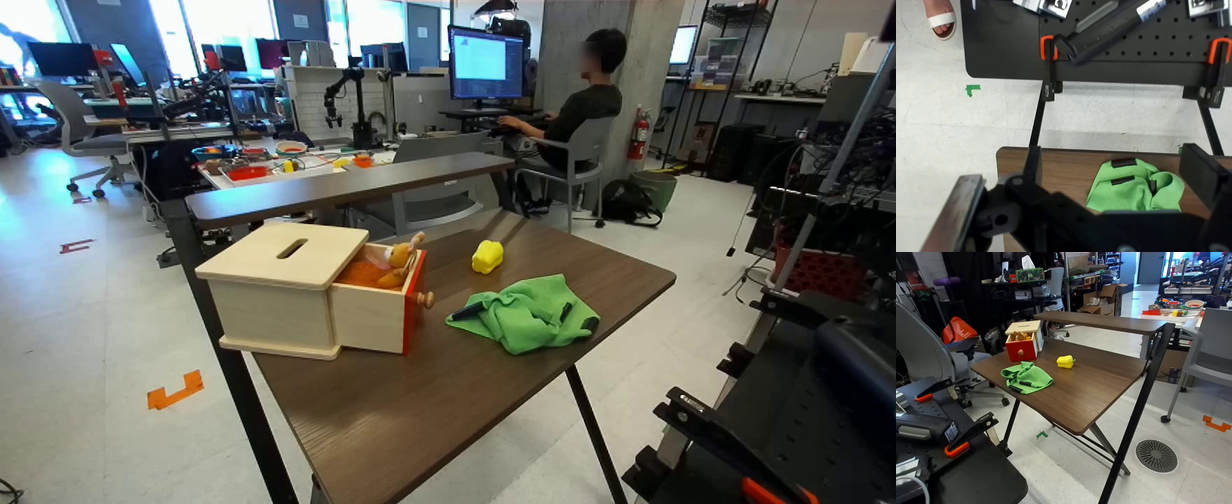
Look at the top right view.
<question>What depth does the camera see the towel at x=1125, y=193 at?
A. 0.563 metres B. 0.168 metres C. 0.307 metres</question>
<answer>A</answer>
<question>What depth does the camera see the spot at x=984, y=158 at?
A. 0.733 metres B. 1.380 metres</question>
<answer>B</answer>
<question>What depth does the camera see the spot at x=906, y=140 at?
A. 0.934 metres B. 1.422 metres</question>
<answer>B</answer>
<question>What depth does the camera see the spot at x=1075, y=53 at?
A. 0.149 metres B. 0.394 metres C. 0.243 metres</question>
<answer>B</answer>
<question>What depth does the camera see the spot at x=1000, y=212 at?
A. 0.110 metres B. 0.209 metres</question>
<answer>A</answer>
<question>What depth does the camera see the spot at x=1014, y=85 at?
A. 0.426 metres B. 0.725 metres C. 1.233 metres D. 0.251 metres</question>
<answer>C</answer>
